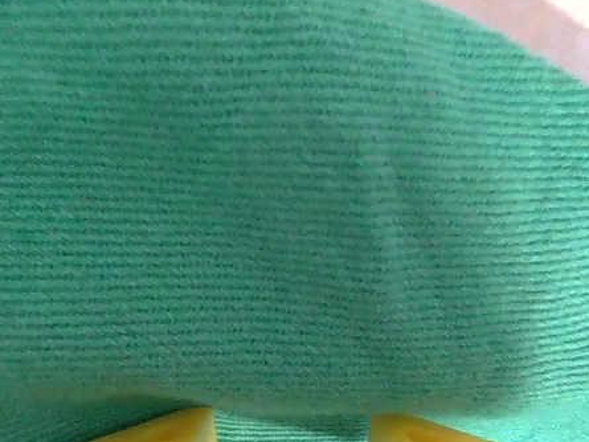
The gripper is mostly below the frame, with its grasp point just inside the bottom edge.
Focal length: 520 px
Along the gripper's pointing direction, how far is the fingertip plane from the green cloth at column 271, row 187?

8 millimeters

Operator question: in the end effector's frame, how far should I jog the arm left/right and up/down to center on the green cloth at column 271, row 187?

3 millimeters to the left / 44 millimeters up

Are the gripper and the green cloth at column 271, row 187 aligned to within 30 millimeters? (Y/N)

N

